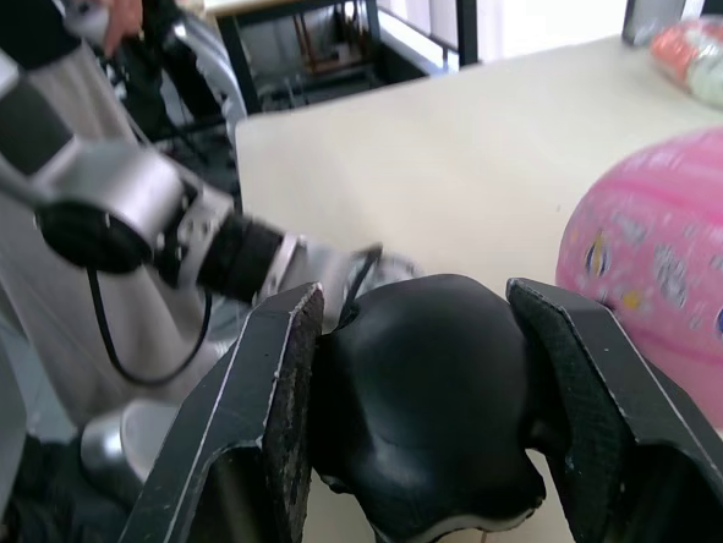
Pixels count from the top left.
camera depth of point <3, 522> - 311 mm.
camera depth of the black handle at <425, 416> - 70 mm.
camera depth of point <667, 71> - 646 mm.
